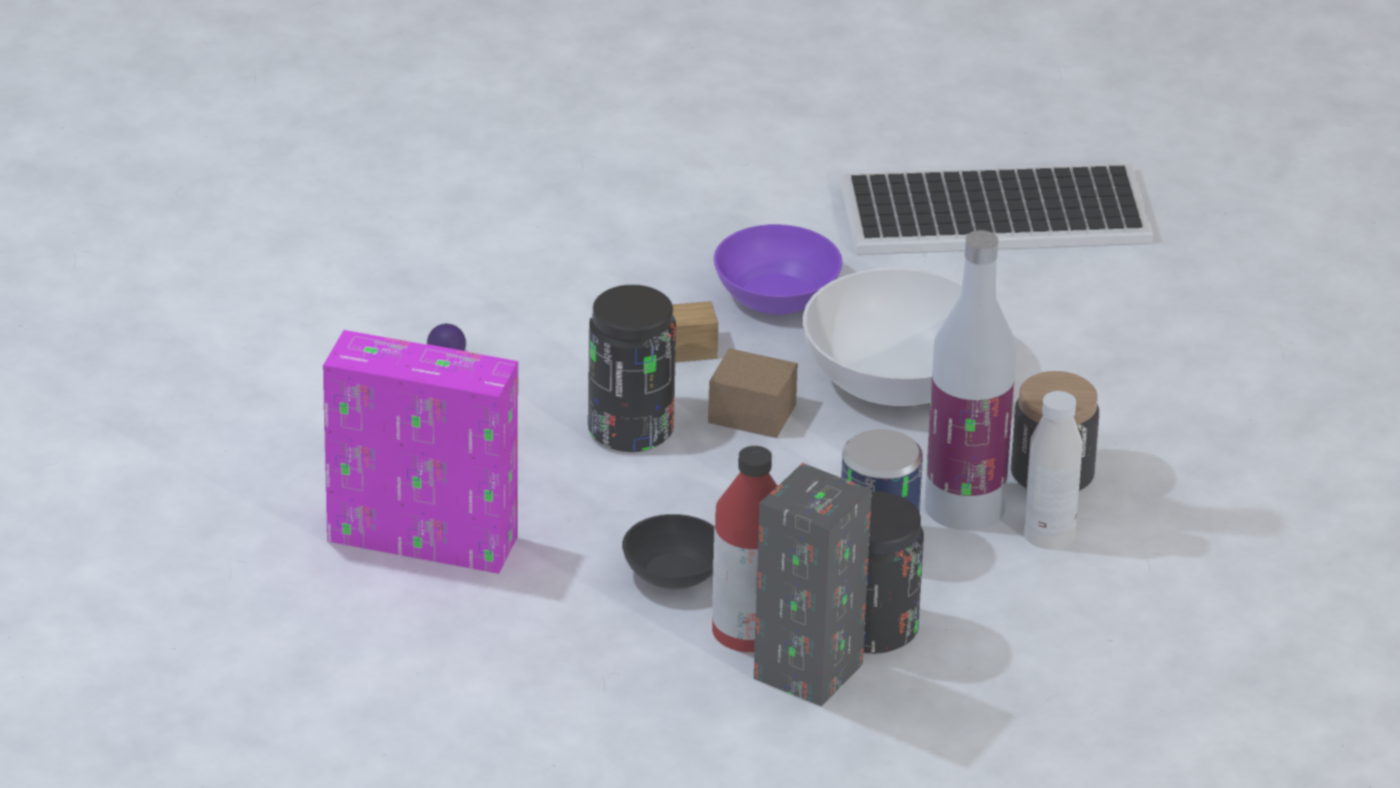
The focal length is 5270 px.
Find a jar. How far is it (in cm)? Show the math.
Location: (631, 368)
Edge pixels: (632, 284), (632, 451)
Size in pixels = 451 - 284 = 167 px
Actual size ≈ 15.9 cm
Depth = focal length * actual size / size in pixels = 5270 * 15.9 / 167 = 501.8 cm
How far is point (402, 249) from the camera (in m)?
5.26
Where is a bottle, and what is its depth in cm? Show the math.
Location: (971, 400)
Edge pixels: (932, 377), (1013, 383)
Size in pixels = sqrt((1013 - 932)^2 + (383 - 377)^2) = 81 px
Actual size ≈ 7.4 cm
Depth = focal length * actual size / size in pixels = 5270 * 7.4 / 81 = 481.5 cm
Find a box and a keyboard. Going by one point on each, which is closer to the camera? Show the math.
Box: at (811, 583), depth ≈ 461.8 cm
Keyboard: at (995, 208), depth ≈ 531.5 cm
Depths: 461.8 < 531.5
Closer to the camera: box
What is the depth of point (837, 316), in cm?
512.4
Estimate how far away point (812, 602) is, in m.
4.63
